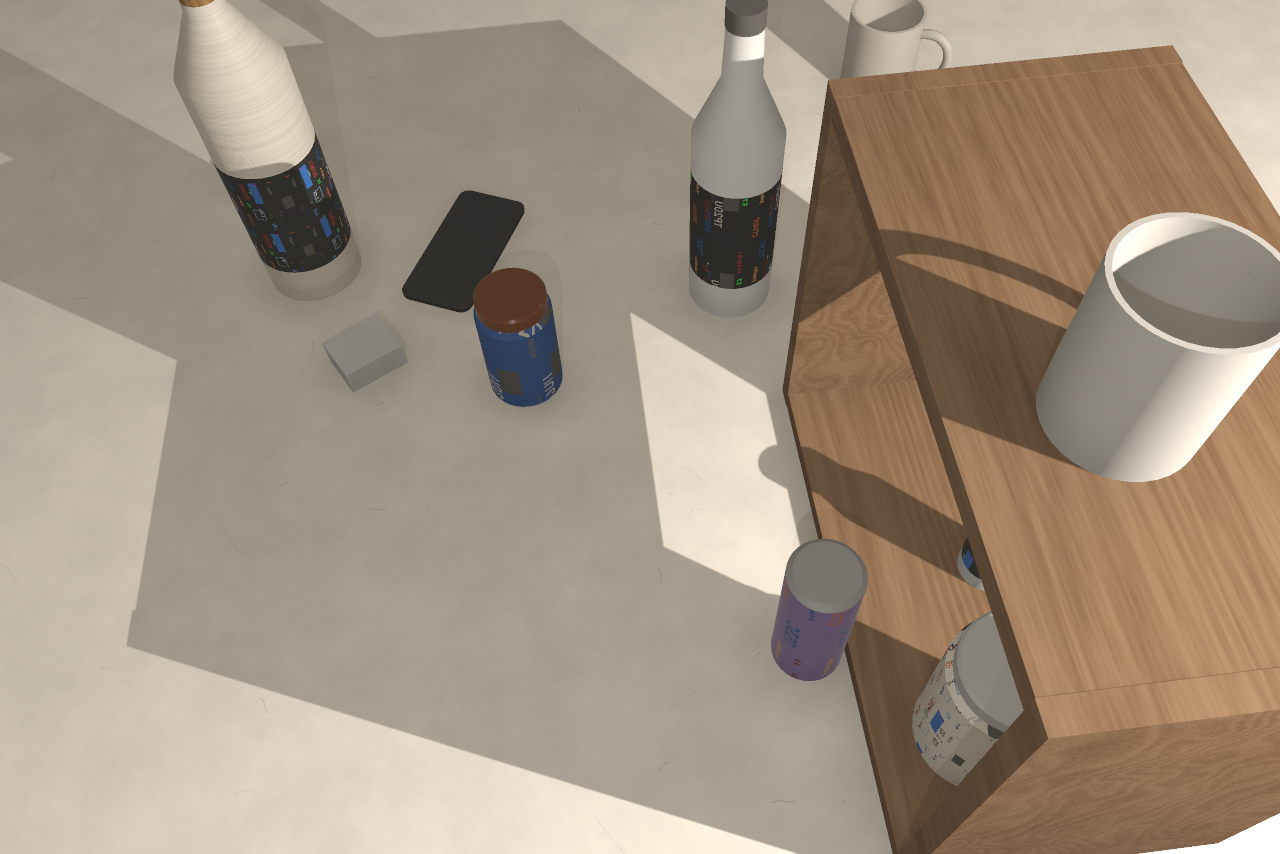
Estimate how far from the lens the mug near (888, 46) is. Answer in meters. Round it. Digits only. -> 1.05
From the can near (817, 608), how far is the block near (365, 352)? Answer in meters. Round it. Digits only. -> 0.48
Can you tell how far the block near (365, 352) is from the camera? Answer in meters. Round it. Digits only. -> 0.91
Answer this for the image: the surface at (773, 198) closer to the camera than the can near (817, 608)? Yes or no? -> no
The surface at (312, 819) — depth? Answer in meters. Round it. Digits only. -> 0.72
